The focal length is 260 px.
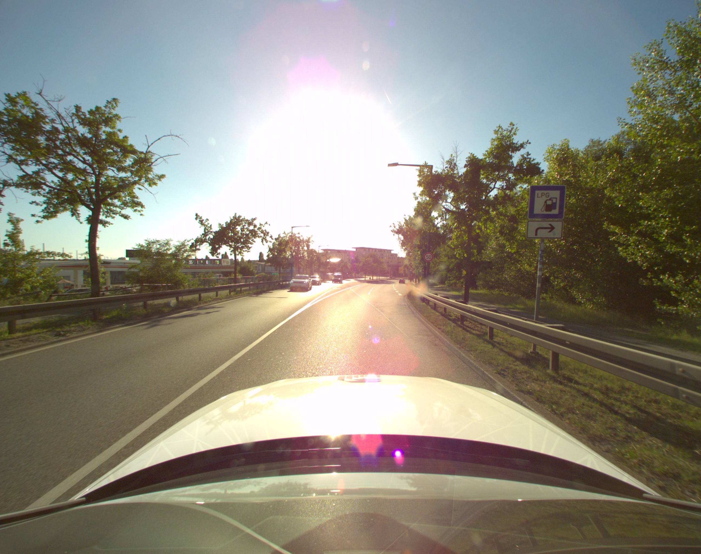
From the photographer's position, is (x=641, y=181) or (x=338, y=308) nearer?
(x=641, y=181)

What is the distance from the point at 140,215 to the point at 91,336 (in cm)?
592

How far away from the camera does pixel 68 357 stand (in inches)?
190

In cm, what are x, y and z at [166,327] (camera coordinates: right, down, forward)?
(-536, 147, 743)

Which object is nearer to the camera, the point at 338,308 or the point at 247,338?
the point at 247,338

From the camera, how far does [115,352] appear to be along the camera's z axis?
5.11 metres

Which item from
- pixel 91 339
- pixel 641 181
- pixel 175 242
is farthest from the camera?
pixel 175 242

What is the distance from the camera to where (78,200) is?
8.34 m

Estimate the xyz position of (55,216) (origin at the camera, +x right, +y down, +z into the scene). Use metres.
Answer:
(-9.11, -1.76, 7.97)

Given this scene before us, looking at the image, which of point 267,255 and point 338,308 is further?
point 267,255

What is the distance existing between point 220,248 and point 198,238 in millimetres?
1532

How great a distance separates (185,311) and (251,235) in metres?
12.0

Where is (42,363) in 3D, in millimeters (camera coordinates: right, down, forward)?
(-5342, 1484, 4474)

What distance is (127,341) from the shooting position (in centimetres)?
604

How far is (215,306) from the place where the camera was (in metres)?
12.9

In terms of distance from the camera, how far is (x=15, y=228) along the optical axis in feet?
32.5

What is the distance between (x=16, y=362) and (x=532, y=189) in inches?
375

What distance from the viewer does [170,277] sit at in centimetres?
1809

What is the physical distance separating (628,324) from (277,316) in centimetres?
1138

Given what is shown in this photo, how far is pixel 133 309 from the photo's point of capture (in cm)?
1001

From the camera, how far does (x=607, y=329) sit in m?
7.11

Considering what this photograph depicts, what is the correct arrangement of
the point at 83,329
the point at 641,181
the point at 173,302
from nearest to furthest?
the point at 83,329 < the point at 641,181 < the point at 173,302

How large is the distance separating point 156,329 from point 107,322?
1637 millimetres
